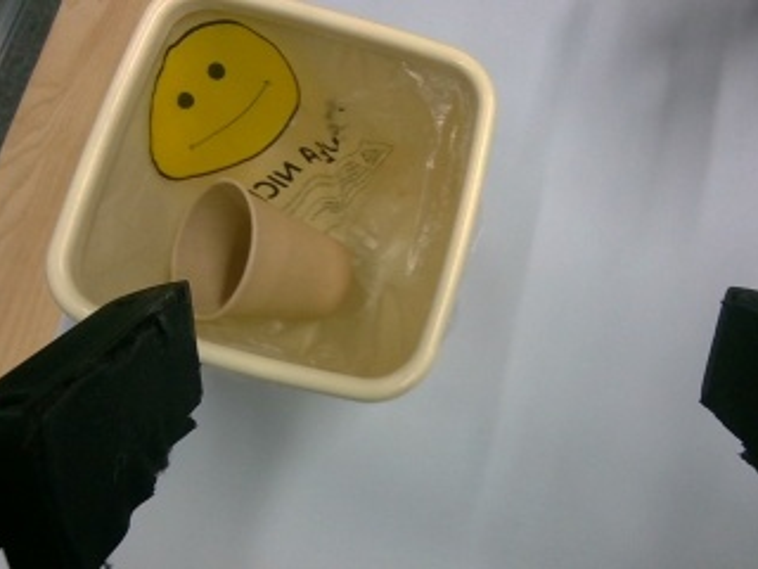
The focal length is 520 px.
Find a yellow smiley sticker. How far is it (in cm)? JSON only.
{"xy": [221, 98], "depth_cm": 26.0}
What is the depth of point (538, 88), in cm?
38.1
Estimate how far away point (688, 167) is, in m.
0.374
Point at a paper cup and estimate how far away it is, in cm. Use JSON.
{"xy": [259, 264], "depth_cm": 24.7}
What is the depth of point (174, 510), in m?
0.320
